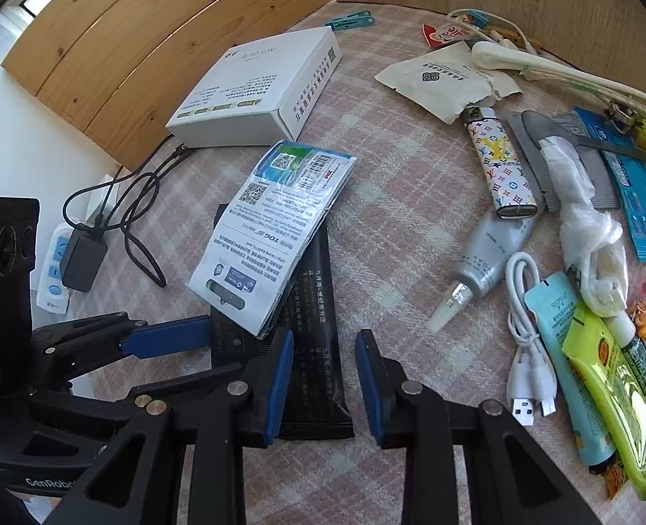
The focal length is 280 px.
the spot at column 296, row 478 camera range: 4 inches
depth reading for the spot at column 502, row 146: 5 inches
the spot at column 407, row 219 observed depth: 5 inches
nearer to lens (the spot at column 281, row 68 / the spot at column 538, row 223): the spot at column 538, row 223
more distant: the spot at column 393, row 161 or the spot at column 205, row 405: the spot at column 393, row 161
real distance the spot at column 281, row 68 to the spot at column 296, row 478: 10 inches
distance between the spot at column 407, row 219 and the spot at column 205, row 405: 5 inches
